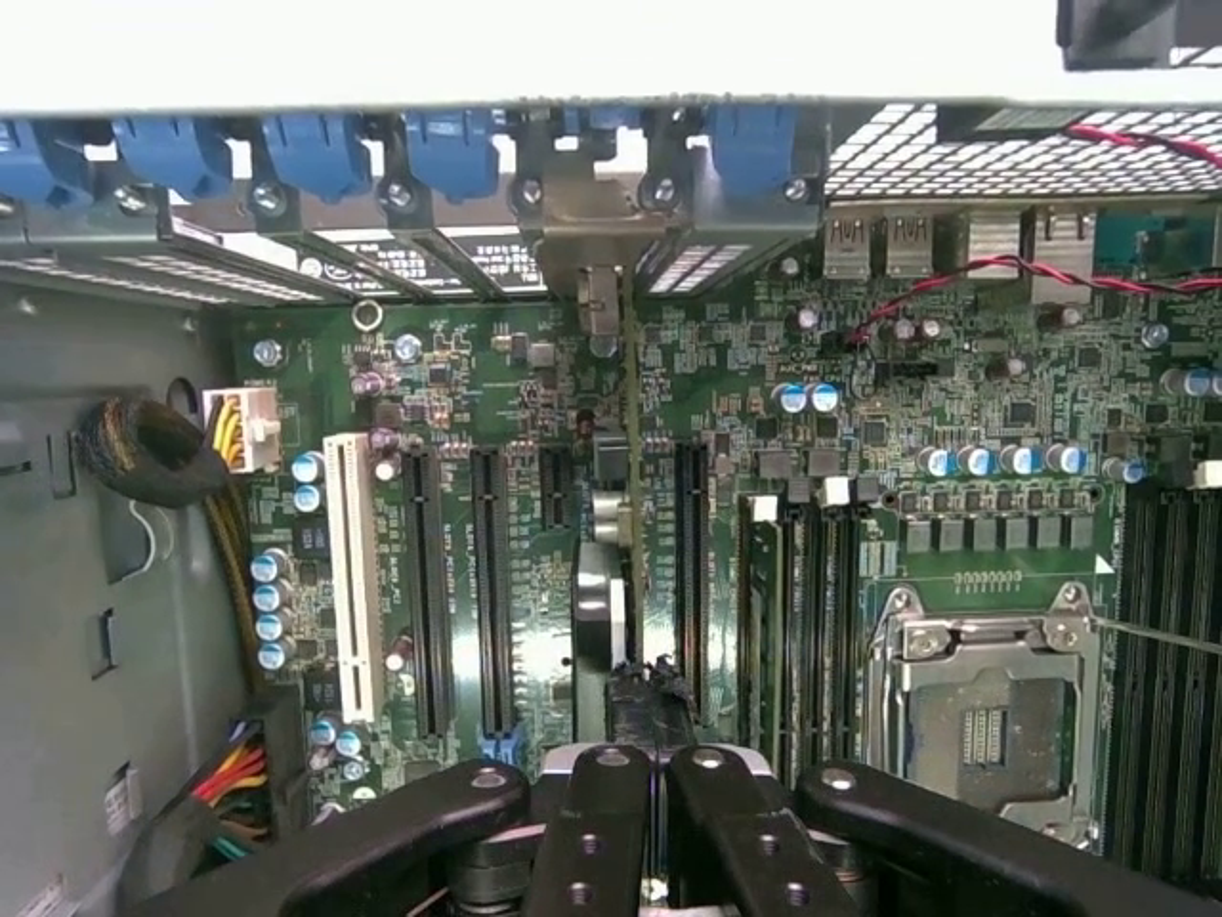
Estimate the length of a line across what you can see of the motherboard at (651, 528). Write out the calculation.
Actual span ≈ 27.5 cm
Endpoints: (251, 507), (1126, 553)
Apparent span = √((1126 − 251)² + (553 − 507)²) = 876 px
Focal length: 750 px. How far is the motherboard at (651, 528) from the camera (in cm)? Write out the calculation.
Distance = focal length × actual span / apparent span = 750 × 27.5 / 876 = 23.5 cm
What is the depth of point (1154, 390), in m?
0.233
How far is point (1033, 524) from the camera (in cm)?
23.4
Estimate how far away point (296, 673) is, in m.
0.233
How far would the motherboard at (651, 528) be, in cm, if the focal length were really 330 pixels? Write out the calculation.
Distance = focal length × actual span / apparent span = 330 × 27.5 / 876 = 10.4 cm
